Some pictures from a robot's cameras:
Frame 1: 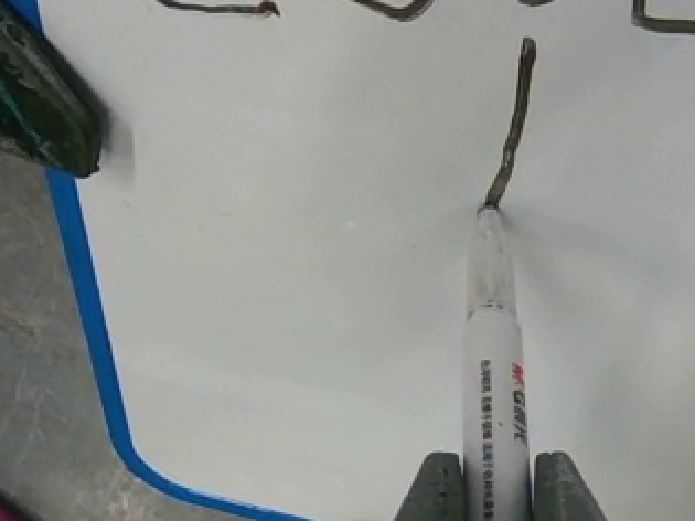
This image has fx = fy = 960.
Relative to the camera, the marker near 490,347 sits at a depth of 14.0 cm.
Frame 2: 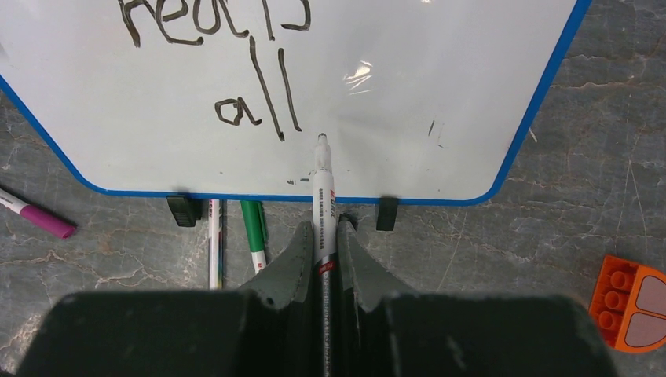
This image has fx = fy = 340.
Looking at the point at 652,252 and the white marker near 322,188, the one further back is the point at 652,252.
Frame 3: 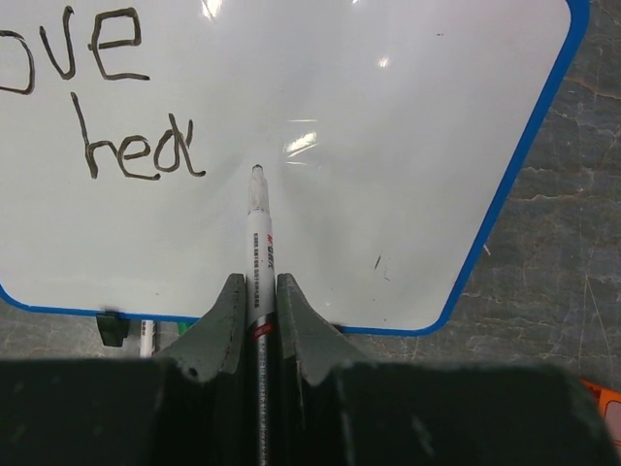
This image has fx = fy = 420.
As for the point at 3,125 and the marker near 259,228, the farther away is the point at 3,125.
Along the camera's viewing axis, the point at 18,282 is 25.0 cm out.
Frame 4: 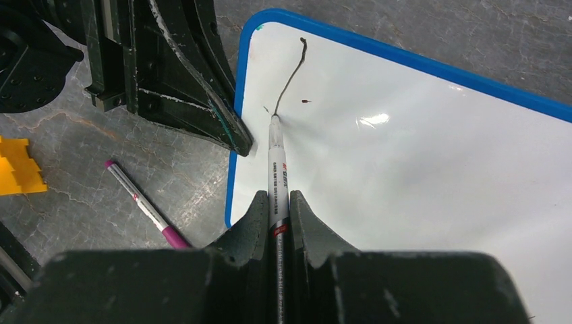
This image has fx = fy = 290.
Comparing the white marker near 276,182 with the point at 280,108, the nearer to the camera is the white marker near 276,182.
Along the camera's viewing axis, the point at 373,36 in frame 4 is 30.3 cm out.
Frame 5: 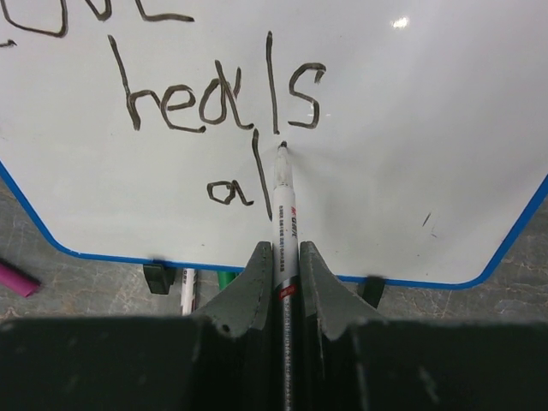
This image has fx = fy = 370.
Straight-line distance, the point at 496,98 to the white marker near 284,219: 10.0 cm.
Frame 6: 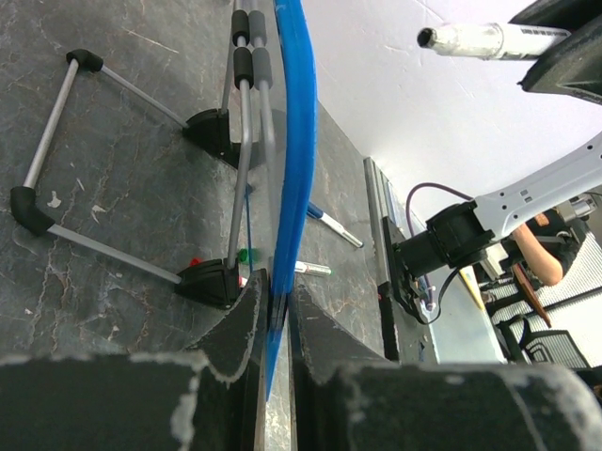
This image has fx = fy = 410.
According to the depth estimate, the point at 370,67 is 77.8 cm from the camera.
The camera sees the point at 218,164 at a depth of 36.5 cm.
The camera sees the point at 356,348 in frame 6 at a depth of 8.1 cm.
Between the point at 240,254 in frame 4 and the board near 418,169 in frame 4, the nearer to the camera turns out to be the point at 240,254 in frame 4.
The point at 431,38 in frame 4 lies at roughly 29.7 cm from the camera.
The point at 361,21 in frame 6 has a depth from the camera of 72.8 cm.
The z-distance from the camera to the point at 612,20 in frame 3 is 35.0 cm.
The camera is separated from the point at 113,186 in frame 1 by 20.9 cm.
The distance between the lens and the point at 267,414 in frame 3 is 9.1 cm.
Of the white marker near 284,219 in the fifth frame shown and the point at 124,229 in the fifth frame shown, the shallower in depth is the white marker near 284,219 in the fifth frame shown.
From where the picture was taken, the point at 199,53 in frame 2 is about 16.7 cm away.
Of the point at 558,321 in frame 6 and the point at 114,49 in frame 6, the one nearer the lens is the point at 114,49 in frame 6.
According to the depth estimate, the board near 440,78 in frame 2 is 17.2 cm from the camera.
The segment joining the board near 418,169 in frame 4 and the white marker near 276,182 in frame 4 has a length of 8.5 cm.
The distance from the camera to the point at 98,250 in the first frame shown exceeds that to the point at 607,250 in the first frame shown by 4.5 cm.
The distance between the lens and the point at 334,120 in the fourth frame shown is 16.8 cm.
